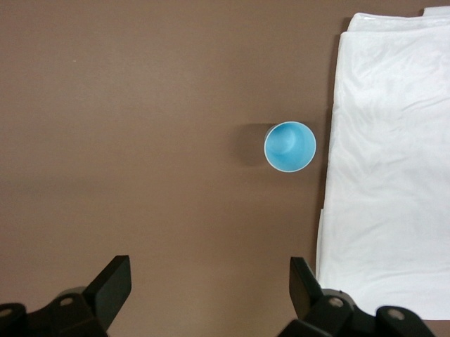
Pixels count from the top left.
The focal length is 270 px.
Q1. does the gripper need to shift left to line up with the blue cup
Answer yes or no.
A1. no

Q2. How far to go forward till I'm level with the blue cup in cm? Leave out the unit.
A2. 32.3

Q3. What's the vertical misalignment between the gripper heading and the blue cup, seen in the wrist cam in cm? Leave out the unit. Positive means up.
A3. 8.6

